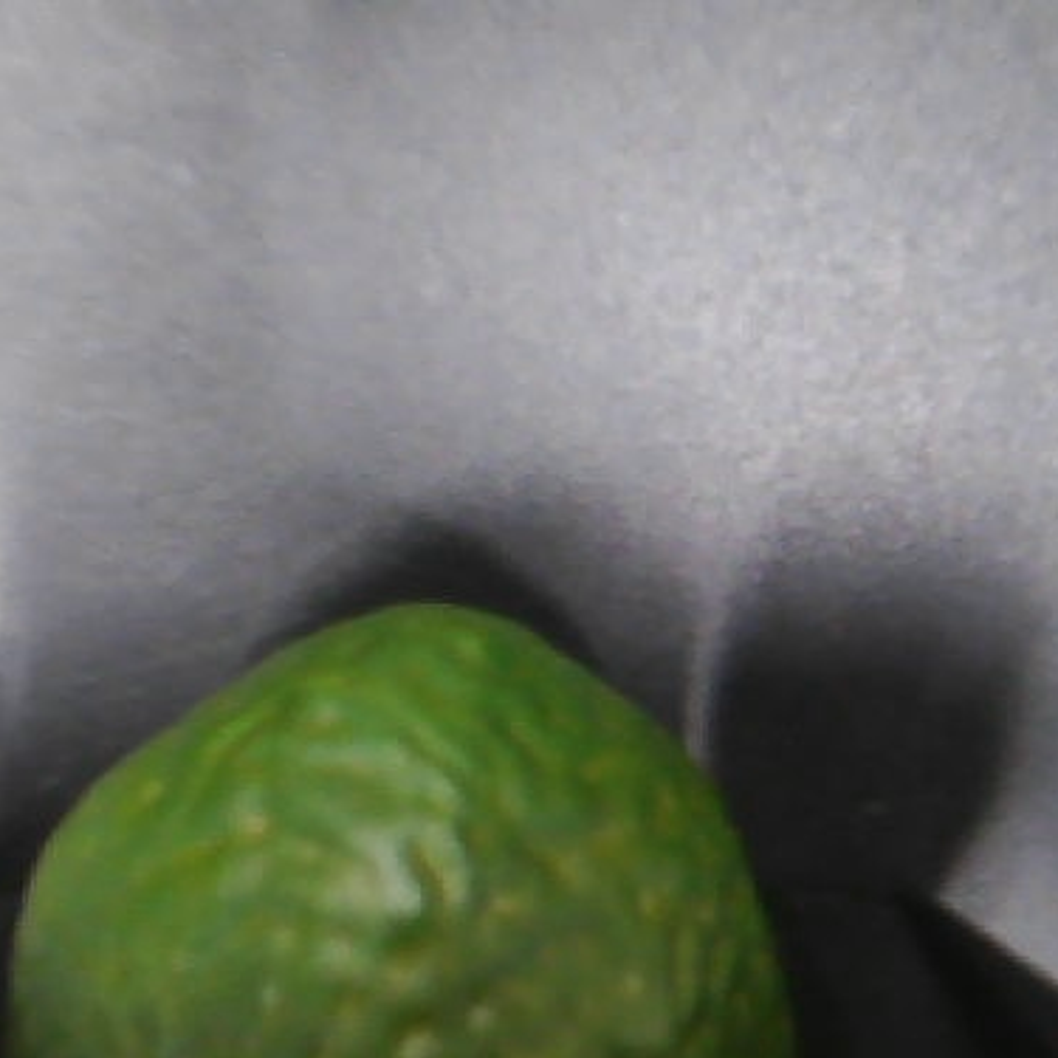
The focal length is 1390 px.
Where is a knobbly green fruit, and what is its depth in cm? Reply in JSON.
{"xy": [402, 1036], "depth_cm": 8.0}
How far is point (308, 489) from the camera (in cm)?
11.0
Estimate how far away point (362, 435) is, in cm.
10.8
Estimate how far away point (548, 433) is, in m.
0.107
